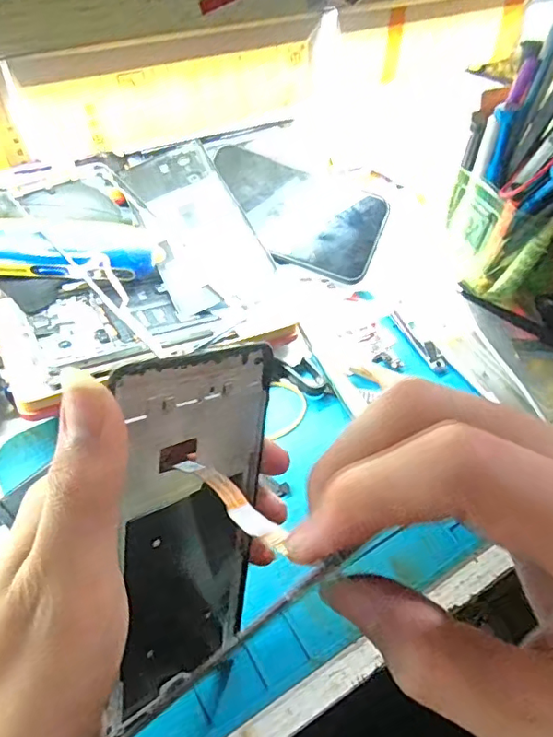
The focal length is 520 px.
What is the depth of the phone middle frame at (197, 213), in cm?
39.6
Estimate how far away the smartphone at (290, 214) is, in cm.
40.9
